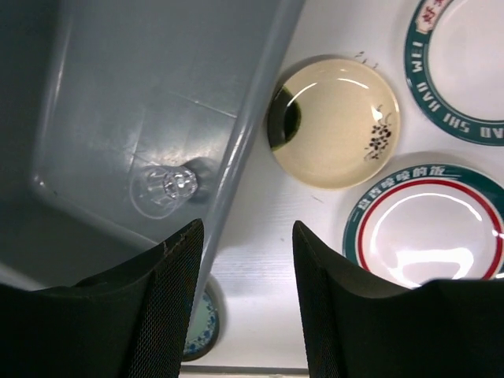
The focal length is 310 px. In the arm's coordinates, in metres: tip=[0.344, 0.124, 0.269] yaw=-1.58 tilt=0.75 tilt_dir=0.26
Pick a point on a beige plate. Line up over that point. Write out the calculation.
Beige plate: pixel (335, 122)
Spot straight below the gripper: (303, 172)
Gap right in the image ≈ 0.035 m
Gap up in the image ≈ 0.062 m
Image right, in the arm's axes = (cos(yaw), sin(yaw)) = (cos(-1.58), sin(-1.58)) = (-0.009, -1.000)
Image up, in the arm's axes = (-sin(yaw), cos(yaw)) = (1.000, -0.009)
Move = gap right · image right + gap up · image up = 0.035 · (-0.009, -1.000) + 0.062 · (1.000, -0.009) = (0.062, -0.036) m
Goal = tip + move = (0.344, 0.124) + (0.062, -0.036) = (0.406, 0.088) m
Distance to move = √(0.062² + (-0.036)²) = 0.072 m
Already lined up (within 0.02 m)? 0.072 ≥ 0.02, so no
